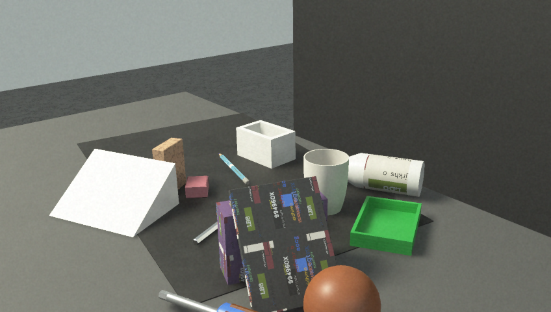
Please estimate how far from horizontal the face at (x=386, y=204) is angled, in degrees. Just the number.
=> 90
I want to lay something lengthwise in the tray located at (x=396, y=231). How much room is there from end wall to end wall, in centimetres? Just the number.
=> 9.0
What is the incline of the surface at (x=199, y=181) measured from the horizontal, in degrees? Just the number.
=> 0
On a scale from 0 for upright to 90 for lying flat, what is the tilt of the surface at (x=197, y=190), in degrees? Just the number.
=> 1
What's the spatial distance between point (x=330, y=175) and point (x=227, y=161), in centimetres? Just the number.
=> 23.1
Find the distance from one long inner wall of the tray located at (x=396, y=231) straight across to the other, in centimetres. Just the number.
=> 6.1
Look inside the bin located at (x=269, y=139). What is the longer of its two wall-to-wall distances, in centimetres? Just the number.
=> 6.5
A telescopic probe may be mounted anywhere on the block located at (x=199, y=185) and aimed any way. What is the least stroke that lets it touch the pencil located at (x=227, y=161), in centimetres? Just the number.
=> 4.8
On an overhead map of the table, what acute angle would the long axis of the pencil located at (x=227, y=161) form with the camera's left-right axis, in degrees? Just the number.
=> 65
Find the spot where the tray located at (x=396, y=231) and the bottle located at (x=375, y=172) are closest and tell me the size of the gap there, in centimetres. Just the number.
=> 3.5
